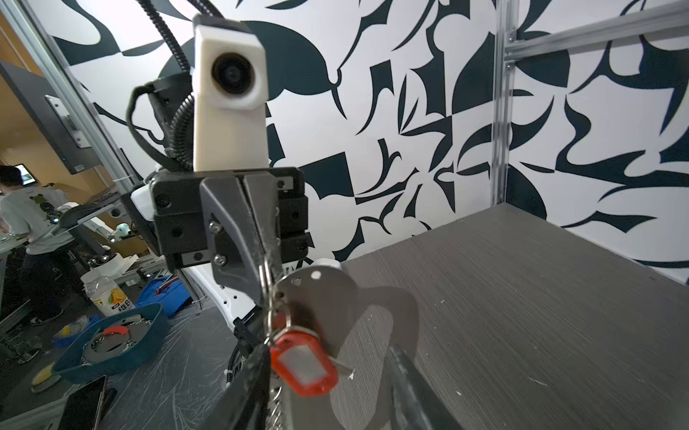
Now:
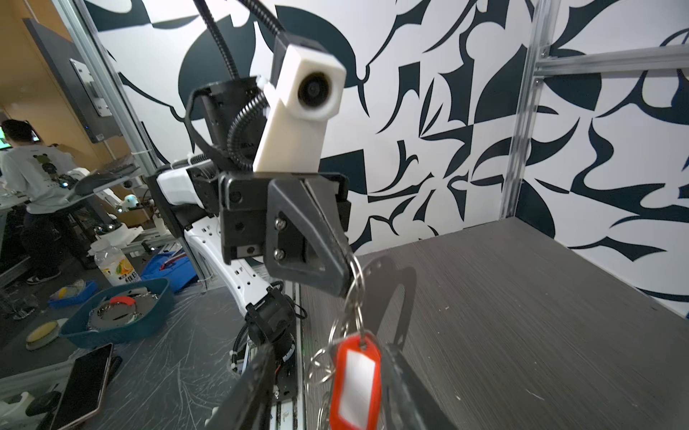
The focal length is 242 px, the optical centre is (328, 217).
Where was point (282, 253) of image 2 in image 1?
[224, 258]
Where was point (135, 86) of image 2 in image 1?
[111, 115]
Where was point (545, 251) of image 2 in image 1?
[539, 233]
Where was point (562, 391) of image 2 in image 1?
[565, 374]
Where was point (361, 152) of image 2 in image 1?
[342, 154]
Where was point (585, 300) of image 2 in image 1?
[582, 278]
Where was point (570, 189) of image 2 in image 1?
[554, 168]
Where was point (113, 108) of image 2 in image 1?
[91, 139]
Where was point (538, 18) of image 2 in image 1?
[501, 5]
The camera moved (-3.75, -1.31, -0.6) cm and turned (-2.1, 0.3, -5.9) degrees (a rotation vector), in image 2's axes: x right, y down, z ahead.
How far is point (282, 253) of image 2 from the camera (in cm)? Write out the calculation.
Same point in image 1: (224, 258)
Lens distortion: small
Corrected for the turn = (224, 258) rotated by (2.1, -0.3, 5.9) degrees = (220, 238)
Parallax in x = 220 - 282 = -62 px
Pixels from centre = 220 - 328 = -108 px
Depth = (focal length * move right - pixels from centre * move ahead) / parallax = (242 * (-3.75) - (-108) * (-0.6)) / (-62) = (-907.5 - 64.8) / (-62) = -972.3 / (-62) = 15.7 cm
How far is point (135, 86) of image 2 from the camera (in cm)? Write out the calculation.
Same point in image 1: (111, 115)
Lens distortion: small, but non-square pixels can throw off triangulation
Estimated depth ~ 55.0 cm
